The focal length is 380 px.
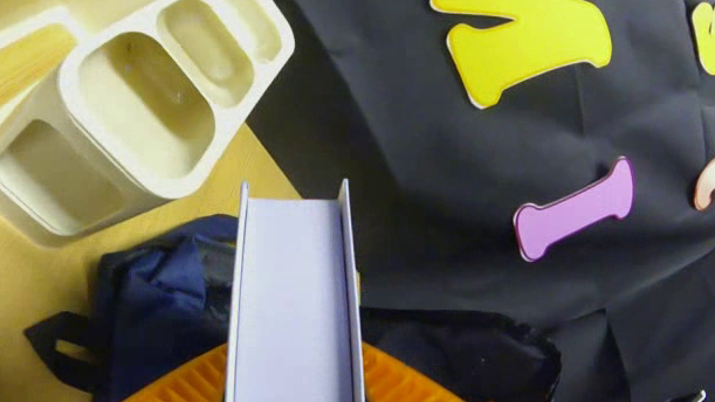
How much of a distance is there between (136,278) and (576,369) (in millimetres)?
934

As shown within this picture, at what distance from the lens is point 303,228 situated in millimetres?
138

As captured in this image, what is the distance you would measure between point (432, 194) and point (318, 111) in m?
0.24

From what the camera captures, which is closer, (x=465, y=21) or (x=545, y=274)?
(x=465, y=21)

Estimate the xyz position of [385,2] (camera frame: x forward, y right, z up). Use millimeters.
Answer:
(417, 47, 288)

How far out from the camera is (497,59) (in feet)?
1.59

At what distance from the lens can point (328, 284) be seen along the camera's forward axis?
0.13 metres

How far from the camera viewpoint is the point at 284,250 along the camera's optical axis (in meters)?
0.13

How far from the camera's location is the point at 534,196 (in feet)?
1.99

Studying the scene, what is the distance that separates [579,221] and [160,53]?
0.70 meters

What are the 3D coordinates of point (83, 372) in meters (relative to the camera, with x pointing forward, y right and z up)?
(0.176, -0.180, -0.138)

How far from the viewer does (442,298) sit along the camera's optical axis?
67.7 centimetres

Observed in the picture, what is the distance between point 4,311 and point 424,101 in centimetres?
56.9

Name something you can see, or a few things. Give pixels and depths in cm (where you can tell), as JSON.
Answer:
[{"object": "schoolbag", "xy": [153, 293], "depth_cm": 23.7}, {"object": "white book", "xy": [294, 375], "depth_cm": 10.3}, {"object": "cream bookshelf", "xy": [71, 71]}]

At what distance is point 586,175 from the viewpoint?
0.58 meters

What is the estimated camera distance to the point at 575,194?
59.2 cm

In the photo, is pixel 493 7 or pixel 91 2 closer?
pixel 91 2

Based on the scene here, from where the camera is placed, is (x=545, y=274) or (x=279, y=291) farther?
(x=545, y=274)
